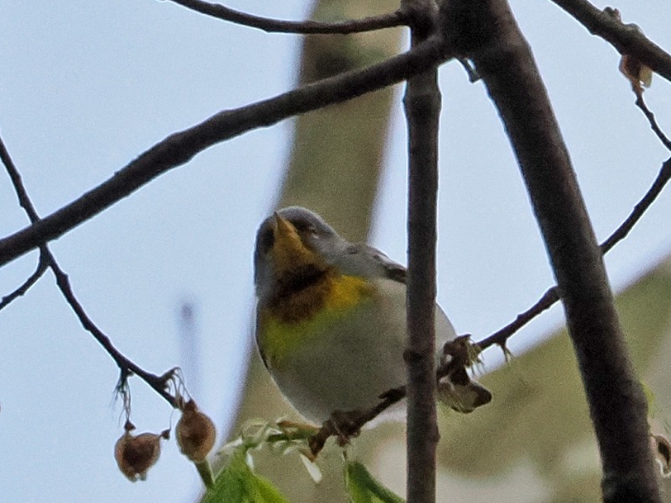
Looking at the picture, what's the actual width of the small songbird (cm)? 4.2 centimeters
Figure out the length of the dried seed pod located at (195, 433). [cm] 1.2 centimeters
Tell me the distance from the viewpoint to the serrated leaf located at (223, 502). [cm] 31.9 centimeters
